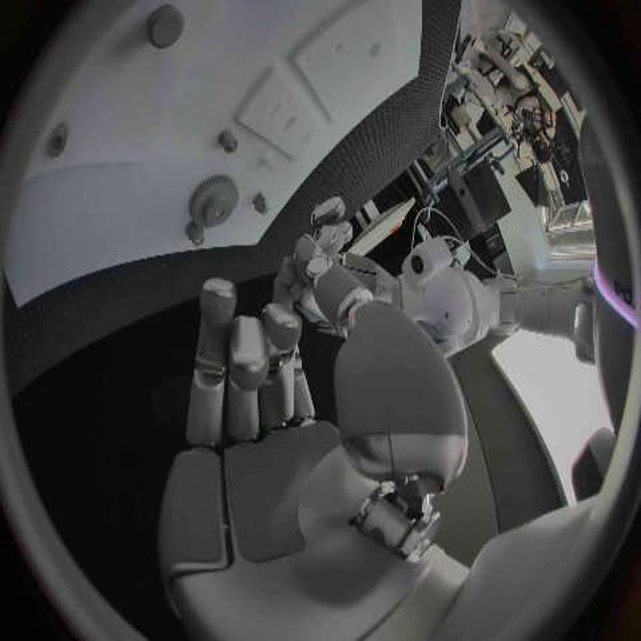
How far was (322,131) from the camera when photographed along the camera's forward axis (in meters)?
0.190

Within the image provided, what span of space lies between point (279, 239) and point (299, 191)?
5.52 inches

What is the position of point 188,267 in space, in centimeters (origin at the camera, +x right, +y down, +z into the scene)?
(-20.8, -6.8, 24.8)

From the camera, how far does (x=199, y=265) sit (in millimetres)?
266

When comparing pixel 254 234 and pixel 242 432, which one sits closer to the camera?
pixel 242 432

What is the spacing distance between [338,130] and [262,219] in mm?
173

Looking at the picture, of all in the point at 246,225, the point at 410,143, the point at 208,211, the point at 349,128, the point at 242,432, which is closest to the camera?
the point at 242,432

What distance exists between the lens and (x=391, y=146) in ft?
1.059

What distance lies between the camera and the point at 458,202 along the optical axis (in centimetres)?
81.9

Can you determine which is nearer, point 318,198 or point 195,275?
point 195,275

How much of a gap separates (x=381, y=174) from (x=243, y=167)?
0.433m

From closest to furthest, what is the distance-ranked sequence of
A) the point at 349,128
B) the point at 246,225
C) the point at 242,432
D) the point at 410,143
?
the point at 242,432 → the point at 349,128 → the point at 246,225 → the point at 410,143

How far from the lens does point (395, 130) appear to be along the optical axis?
27.3cm

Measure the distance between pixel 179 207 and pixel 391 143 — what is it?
16.80 inches

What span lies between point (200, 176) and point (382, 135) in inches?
13.13

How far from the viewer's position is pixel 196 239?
18.5 cm

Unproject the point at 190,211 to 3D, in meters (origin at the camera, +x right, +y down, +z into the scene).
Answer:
(-0.145, -0.100, 0.164)

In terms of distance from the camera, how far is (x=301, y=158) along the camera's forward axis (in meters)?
0.217

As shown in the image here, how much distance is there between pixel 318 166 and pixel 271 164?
10.5 centimetres

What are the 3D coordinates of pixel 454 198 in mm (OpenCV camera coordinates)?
(894, -622, 844)

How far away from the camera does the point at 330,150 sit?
0.238 meters

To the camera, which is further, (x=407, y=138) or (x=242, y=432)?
(x=407, y=138)

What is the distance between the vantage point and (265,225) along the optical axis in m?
0.313
